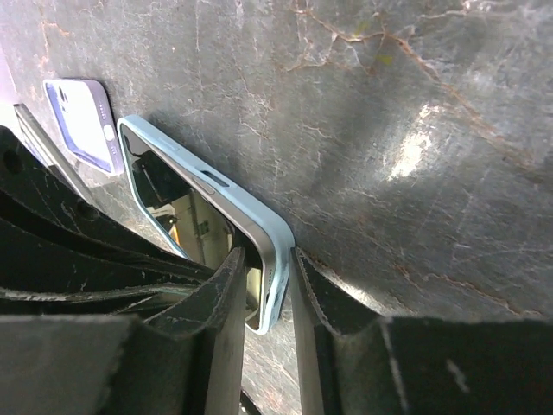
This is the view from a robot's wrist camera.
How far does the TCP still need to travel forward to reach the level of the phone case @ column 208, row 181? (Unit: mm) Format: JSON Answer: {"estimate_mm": 37}
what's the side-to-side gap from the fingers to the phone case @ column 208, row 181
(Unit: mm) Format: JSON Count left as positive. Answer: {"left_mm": 30}
